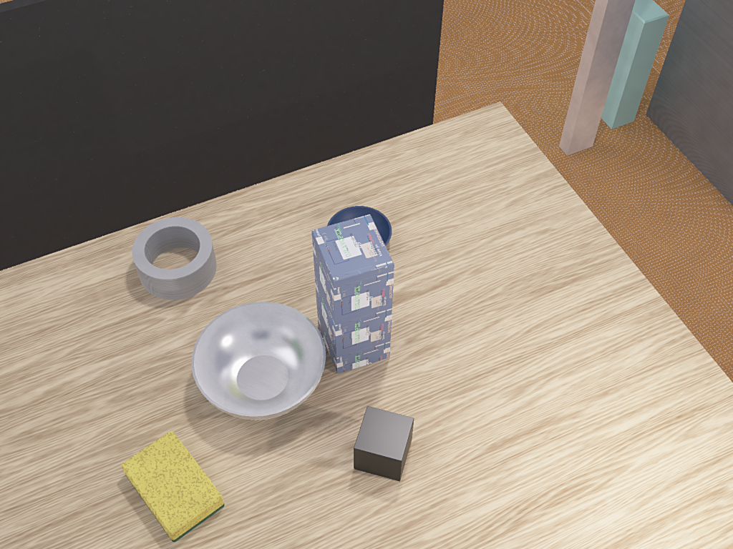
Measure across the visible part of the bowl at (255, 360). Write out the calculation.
Actual span ≈ 16.7 cm
Opposite edges: (192, 360), (325, 360)
Apparent span = 325 - 192 = 133 px
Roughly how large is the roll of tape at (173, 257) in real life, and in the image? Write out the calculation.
Actual span ≈ 11.9 cm
Opposite edges: (164, 218), (184, 297)
Apparent span = √((184 - 164)² + (297 - 218)²) = 81 px
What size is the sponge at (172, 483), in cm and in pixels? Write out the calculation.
Actual span ≈ 11.4 cm
Opposite edges: (146, 447), (200, 523)
Apparent span = √((200 - 146)² + (523 - 447)²) = 93 px
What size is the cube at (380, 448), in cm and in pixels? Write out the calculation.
Actual span ≈ 7.7 cm
Opposite edges: (374, 473), (391, 411)
Apparent span = √((391 - 374)² + (473 - 411)²) = 64 px
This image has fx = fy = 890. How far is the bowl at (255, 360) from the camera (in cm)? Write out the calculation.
Distance from the camera = focal length · actual span / apparent span = 890 · 16.7 / 133 = 111.8 cm
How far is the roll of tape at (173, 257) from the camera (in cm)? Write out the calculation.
Distance from the camera = focal length · actual span / apparent span = 890 · 11.9 / 81 = 130.8 cm
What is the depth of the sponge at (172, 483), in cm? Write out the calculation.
Distance from the camera = focal length · actual span / apparent span = 890 · 11.4 / 93 = 109.1 cm
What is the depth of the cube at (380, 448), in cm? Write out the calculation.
Distance from the camera = focal length · actual span / apparent span = 890 · 7.7 / 64 = 107.1 cm
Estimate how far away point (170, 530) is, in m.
1.01
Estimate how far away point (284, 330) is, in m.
1.18
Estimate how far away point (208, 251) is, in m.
1.22
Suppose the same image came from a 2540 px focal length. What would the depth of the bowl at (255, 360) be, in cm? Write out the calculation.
Distance from the camera = focal length · actual span / apparent span = 2540 · 16.7 / 133 = 318.9 cm
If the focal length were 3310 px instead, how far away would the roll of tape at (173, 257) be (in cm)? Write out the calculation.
Distance from the camera = focal length · actual span / apparent span = 3310 · 11.9 / 81 = 486.3 cm
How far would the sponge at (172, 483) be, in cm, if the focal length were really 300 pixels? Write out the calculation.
Distance from the camera = focal length · actual span / apparent span = 300 · 11.4 / 93 = 36.8 cm
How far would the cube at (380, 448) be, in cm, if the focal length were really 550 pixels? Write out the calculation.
Distance from the camera = focal length · actual span / apparent span = 550 · 7.7 / 64 = 66.2 cm
